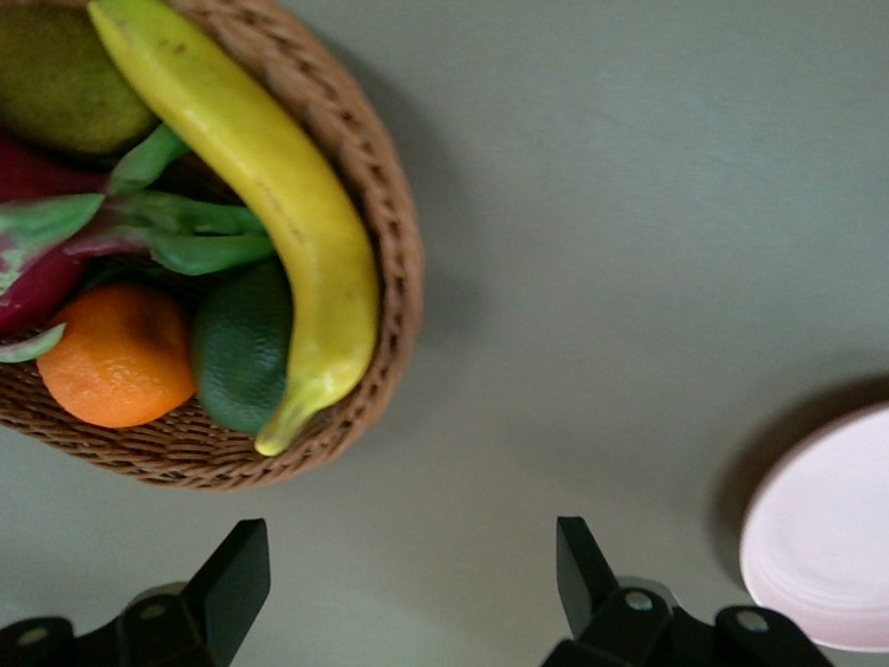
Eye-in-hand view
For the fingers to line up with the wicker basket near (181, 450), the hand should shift 13.2cm to the left.
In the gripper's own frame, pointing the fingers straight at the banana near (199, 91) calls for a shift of 8.6cm to the left and 15.0cm up.
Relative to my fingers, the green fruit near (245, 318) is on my left.
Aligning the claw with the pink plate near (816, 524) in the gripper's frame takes 25.3cm to the right and 8.4cm down.
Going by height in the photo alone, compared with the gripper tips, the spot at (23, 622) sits lower.
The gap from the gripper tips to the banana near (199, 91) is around 18.4cm.
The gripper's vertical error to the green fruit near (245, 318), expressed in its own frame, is 5.8cm up.
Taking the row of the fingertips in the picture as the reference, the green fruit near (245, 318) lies above it.
